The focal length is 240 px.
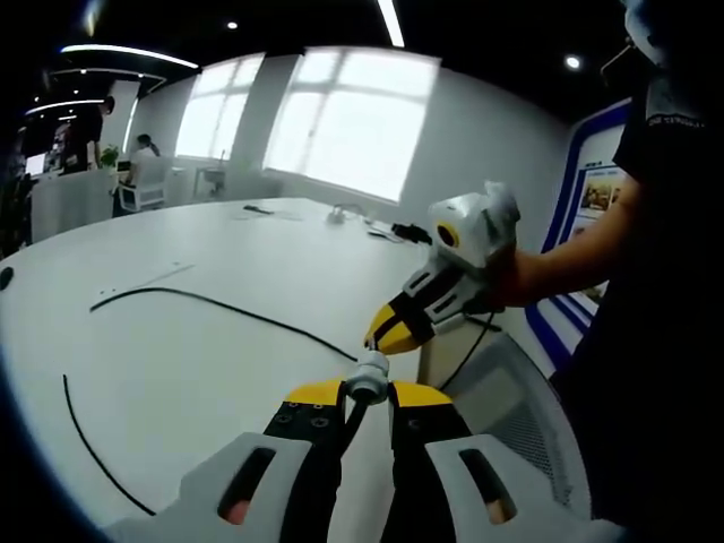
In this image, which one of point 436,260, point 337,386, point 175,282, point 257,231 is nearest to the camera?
point 337,386

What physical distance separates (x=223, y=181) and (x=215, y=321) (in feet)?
9.928

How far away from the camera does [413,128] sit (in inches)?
80.67

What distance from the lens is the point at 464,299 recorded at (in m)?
0.206

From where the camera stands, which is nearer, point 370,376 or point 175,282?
point 370,376

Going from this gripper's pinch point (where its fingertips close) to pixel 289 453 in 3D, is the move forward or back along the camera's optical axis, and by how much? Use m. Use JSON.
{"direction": "back", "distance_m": 0.063}

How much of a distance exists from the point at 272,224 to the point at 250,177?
7.426 ft

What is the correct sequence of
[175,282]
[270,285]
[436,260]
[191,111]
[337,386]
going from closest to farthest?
[337,386] → [436,260] → [175,282] → [270,285] → [191,111]

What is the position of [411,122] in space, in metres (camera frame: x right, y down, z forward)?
(0.455, -1.525, 2.038)

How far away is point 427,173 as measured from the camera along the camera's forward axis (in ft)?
7.011

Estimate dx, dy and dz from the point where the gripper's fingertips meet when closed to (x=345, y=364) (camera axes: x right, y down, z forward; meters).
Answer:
(-0.037, 0.092, 0.263)

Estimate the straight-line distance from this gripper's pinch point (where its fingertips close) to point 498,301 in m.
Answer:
0.173

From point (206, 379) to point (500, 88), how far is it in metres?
2.960

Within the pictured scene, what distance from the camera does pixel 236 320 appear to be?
387mm

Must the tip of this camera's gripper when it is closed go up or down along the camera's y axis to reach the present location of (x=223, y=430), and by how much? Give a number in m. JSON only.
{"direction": "down", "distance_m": 0.122}

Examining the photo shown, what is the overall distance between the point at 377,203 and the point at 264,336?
7.182 feet

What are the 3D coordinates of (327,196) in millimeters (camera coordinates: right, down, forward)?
(-422, -854, 2509)

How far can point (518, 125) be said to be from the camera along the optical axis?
1.687 meters

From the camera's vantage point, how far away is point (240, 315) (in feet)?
1.328

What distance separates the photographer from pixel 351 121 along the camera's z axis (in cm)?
219.5

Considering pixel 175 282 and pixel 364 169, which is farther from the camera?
pixel 364 169

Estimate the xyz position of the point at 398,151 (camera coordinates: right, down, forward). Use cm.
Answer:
(32.8, -123.4, 216.3)

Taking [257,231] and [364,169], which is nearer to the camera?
[257,231]

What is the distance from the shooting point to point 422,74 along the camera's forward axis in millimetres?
1822

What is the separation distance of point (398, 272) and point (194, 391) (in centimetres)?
78.7

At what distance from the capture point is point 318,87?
7.077ft

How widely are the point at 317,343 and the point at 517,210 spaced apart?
367mm
